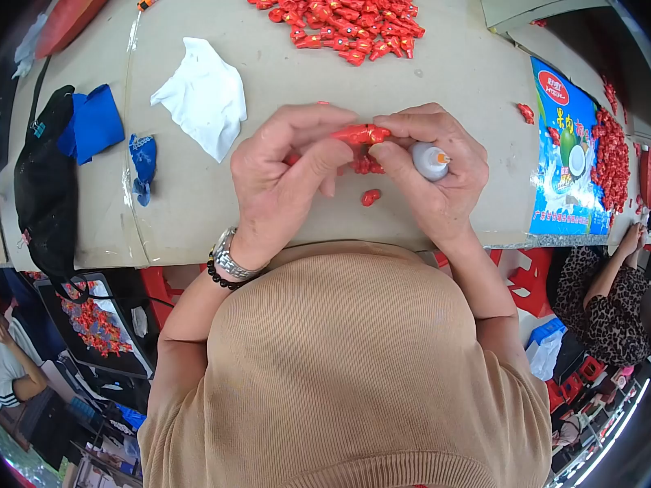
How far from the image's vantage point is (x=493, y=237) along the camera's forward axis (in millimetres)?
301

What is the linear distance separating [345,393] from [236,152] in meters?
0.175

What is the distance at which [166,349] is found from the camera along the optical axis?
0.239 m

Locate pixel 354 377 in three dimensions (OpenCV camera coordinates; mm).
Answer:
(20, 92, 154)

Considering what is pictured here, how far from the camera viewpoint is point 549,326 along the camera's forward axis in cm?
134.6

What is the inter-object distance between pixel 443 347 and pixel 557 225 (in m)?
0.359

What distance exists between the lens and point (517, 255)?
1.066 metres

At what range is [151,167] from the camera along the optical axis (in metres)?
0.213

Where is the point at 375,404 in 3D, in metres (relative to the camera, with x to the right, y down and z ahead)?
(0.033, 0.106, 0.139)

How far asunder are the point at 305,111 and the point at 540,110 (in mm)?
368

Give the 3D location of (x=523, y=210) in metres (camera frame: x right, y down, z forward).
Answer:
(0.292, -0.054, 0.283)

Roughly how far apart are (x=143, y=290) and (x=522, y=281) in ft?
5.622

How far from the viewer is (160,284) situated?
23.80 inches

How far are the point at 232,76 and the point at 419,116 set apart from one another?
175mm

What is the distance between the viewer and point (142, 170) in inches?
7.97

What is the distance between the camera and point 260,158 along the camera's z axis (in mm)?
146

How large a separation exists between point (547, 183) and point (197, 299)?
0.510 meters

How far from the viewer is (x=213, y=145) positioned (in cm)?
22.0
